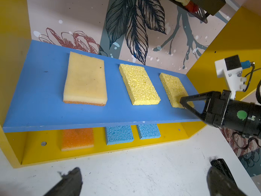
the tan sponge at (x=85, y=79) along-axis distance ahead of gripper ... 0.174 metres
the tan sponge at (x=85, y=79) left/right of gripper ... left
